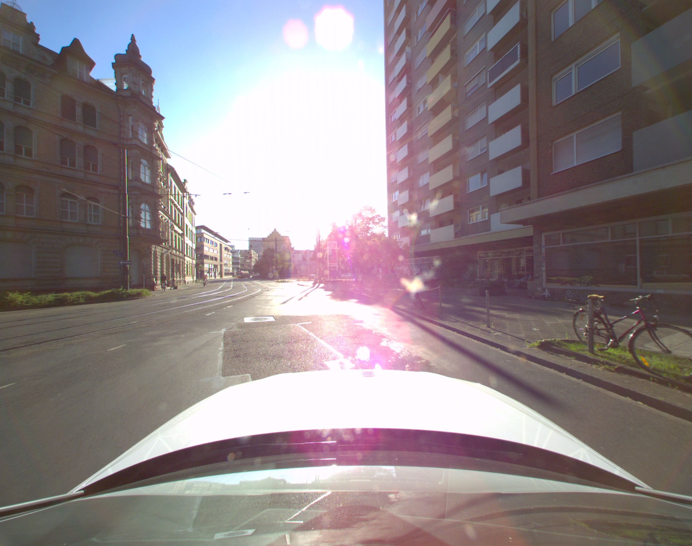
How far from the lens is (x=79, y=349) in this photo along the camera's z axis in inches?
203

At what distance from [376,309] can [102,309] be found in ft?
42.8

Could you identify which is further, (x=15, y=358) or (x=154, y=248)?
(x=154, y=248)

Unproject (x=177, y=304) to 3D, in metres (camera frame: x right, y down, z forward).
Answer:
(-9.15, 1.74, 13.64)

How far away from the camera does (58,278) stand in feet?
64.7

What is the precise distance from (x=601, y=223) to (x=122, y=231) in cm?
3229

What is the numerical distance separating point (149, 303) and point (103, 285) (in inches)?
458

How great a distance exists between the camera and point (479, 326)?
6806 millimetres

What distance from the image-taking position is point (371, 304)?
507 inches

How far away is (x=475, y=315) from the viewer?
331 inches

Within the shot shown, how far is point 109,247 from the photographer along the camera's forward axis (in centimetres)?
2213

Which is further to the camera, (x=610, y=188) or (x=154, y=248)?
(x=154, y=248)

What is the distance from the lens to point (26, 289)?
18.4m

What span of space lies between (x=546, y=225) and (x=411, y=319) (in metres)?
7.98

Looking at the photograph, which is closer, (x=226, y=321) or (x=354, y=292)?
(x=226, y=321)

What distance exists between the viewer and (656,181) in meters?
7.13

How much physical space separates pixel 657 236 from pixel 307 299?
14589 mm

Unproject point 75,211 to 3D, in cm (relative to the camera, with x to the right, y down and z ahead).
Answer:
(-2205, -478, 2072)

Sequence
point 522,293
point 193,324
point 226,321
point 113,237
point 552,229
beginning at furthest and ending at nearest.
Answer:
point 113,237 → point 522,293 → point 552,229 → point 226,321 → point 193,324

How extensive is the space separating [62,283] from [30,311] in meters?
11.1

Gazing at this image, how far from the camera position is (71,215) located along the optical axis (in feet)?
67.9

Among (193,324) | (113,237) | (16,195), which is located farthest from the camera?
(113,237)

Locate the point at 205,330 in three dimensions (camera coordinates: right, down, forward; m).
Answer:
(-3.95, 1.58, 7.04)
